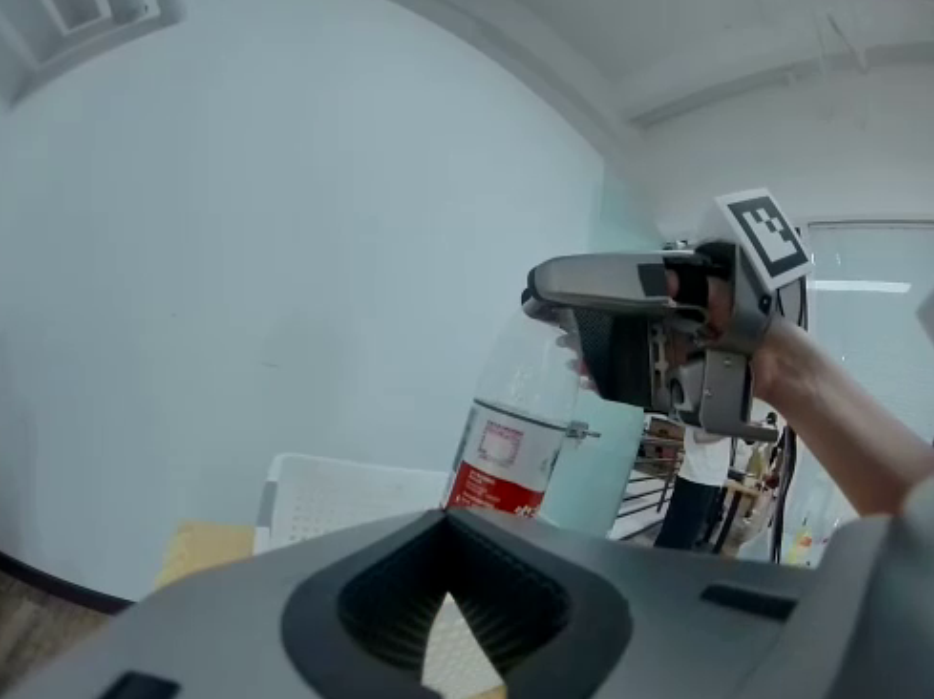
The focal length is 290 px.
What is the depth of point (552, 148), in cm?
118.7
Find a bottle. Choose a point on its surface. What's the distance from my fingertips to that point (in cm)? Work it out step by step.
Where the fingertips would meet: at (465, 497), depth ≈ 11.0 cm
Bottle: at (524, 403), depth ≈ 15.2 cm
Ahead = object depth - fingertip depth = 15.2 - 11.0 = 4.2 cm
Right of the fingertips ≈ 3.4 cm
Down from the fingertips ≈ -3.2 cm
Total distance = √(ahead² + right² + down²) = √(4.2² + 3.4² + (-3.2)²) = 6.3 cm
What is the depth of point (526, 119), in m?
1.096
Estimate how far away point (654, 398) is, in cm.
18.1
